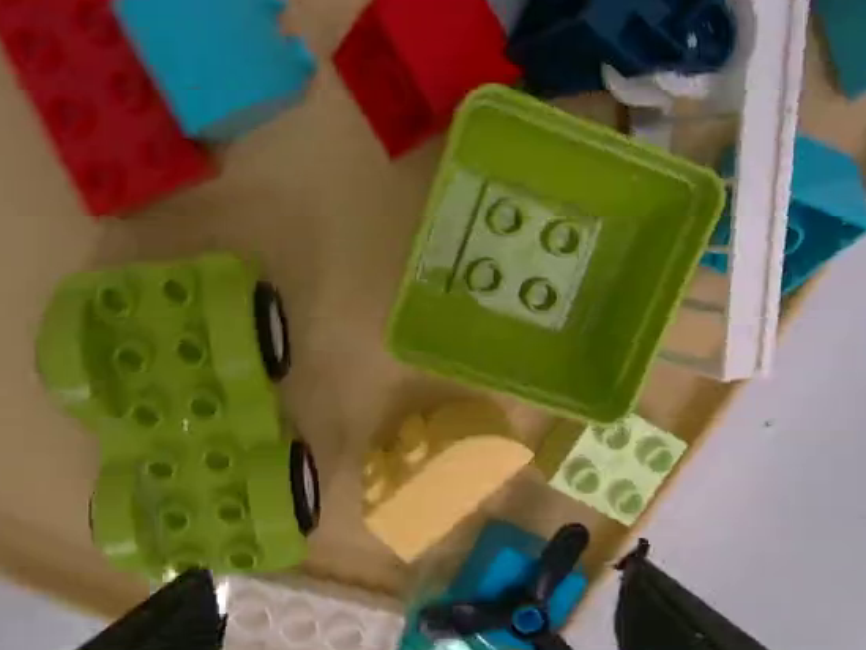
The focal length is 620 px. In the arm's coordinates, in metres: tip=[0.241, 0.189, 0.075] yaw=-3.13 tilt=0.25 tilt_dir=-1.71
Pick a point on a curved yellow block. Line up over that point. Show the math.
Curved yellow block: at (450, 458)
Spot straight below the gripper: (406, 431)
Error right in the picture ~ 0.011 m
Error up in the picture ~ -0.004 m
Picture right, in the arm's axes = (cos(yaw), sin(yaw)) = (cos(-3.13), sin(-3.13)) = (-1.000, -0.012)
Picture up, in the arm's axes = (-sin(yaw), cos(yaw)) = (0.012, -1.000)
Move = error right * picture right + error up * picture up = 0.011 * (-1.000, -0.012) + (-0.004) * (0.012, -1.000) = (-0.011, 0.004) m
Target = tip + move = (0.241, 0.189) + (-0.011, 0.004) = (0.230, 0.193) m
Distance to move = sqrt((-0.011)**2 + 0.004**2) = 0.012 m
Lined up before moving (within 0.02 m)? 0.012 < 0.02, so yes
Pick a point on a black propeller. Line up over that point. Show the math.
Black propeller: at (519, 612)
Spot straight below the gripper: (406, 431)
Error right in the picture ~ 0.034 m
Error up in the picture ~ -0.057 m
Picture right, in the arm's axes = (cos(yaw), sin(yaw)) = (cos(-3.13), sin(-3.13)) = (-1.000, -0.012)
Picture up, in the arm's axes = (-sin(yaw), cos(yaw)) = (0.012, -1.000)
Move = error right * picture right + error up * picture up = 0.034 * (-1.000, -0.012) + (-0.057) * (0.012, -1.000) = (-0.035, 0.057) m
Target = tip + move = (0.241, 0.189) + (-0.035, 0.057) = (0.206, 0.246) m
Distance to move = sqrt((-0.035)**2 + 0.057**2) = 0.067 m
Lined up before moving (within 0.02 m)? 0.067 >= 0.02, so no
